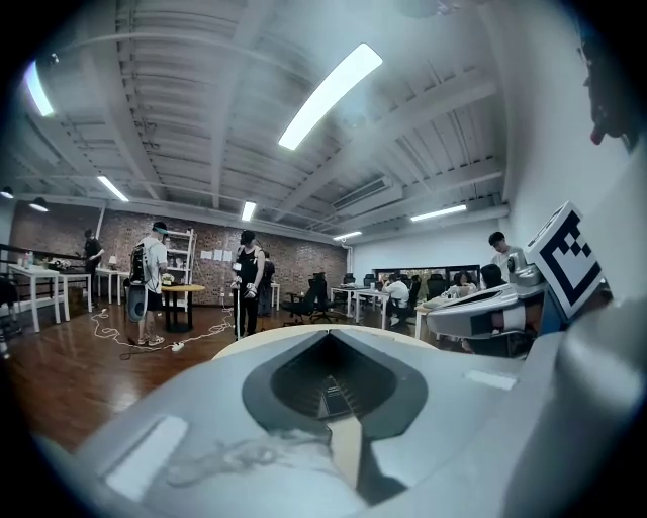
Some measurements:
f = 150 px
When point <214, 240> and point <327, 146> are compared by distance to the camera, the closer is point <327, 146>.
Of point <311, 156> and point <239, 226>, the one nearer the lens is point <311, 156>.
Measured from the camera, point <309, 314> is nine feet away.
